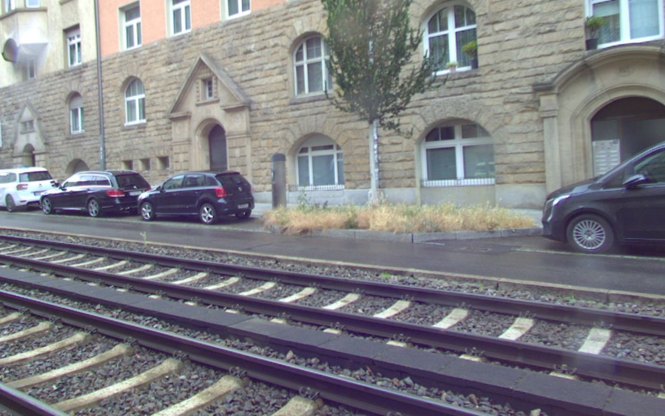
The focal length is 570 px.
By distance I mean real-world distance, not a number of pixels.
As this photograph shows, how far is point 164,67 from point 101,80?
4252 mm

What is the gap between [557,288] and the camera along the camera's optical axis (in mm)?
14997

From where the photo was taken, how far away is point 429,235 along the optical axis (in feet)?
39.2

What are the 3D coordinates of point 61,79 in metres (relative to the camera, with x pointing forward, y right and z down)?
(26.42, -13.29, -6.10)

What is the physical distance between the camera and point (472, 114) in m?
16.0

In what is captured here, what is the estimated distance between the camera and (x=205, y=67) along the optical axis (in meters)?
21.0

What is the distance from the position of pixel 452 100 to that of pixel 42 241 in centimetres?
1104

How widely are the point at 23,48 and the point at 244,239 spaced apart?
21.8 m

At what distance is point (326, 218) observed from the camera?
13.2m

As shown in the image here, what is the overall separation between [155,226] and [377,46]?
7588 millimetres

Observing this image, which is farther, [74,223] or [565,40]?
[74,223]

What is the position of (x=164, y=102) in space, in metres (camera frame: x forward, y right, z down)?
(22.49, -6.81, -4.13)

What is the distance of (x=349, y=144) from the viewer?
18.1 m

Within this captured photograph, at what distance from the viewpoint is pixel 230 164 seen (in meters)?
20.5

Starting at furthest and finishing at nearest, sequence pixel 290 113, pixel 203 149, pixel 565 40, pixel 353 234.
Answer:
pixel 203 149
pixel 290 113
pixel 565 40
pixel 353 234

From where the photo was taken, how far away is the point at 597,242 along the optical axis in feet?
33.6

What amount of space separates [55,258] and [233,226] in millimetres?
5621

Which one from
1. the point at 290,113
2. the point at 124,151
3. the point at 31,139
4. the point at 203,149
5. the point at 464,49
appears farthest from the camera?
the point at 31,139

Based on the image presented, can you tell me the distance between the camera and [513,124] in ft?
50.7

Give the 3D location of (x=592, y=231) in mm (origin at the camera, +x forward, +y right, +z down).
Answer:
(10221, 4201, 357)

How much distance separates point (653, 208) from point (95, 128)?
22.4 metres

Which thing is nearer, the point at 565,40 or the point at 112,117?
the point at 565,40

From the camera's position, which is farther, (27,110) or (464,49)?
(27,110)
